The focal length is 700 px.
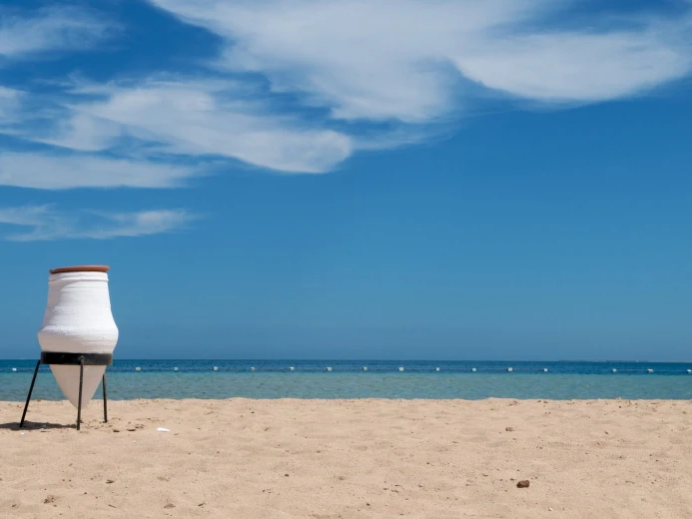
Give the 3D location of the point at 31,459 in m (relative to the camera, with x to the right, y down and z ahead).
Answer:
(-3.02, 1.92, 6.76)

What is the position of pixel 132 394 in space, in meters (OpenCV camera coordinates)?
(-5.78, 3.67, 19.02)

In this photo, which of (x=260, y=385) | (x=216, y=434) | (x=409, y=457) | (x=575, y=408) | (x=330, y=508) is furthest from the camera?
(x=260, y=385)

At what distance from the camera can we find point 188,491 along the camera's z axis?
565 centimetres

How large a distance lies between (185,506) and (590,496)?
10.6 ft

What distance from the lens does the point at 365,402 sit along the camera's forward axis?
1360 centimetres

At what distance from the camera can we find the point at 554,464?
22.6 feet

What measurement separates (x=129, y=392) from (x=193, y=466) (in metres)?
14.3

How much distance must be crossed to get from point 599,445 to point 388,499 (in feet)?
11.7

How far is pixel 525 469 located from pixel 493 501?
1.27 metres

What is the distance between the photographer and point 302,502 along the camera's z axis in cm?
539

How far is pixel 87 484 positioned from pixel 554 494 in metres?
3.86

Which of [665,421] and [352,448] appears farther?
[665,421]

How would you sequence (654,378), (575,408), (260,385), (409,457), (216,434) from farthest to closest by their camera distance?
1. (654,378)
2. (260,385)
3. (575,408)
4. (216,434)
5. (409,457)

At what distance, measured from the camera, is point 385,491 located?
5.76 metres

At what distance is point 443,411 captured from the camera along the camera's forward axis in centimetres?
1139

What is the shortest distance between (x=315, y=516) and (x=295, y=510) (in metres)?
0.20

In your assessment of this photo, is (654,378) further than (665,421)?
Yes

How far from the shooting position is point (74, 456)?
696cm

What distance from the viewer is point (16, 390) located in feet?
68.8

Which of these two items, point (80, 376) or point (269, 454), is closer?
point (269, 454)

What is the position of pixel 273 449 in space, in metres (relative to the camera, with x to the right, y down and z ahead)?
(-0.78, 2.04, 7.49)

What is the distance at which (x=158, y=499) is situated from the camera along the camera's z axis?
539cm
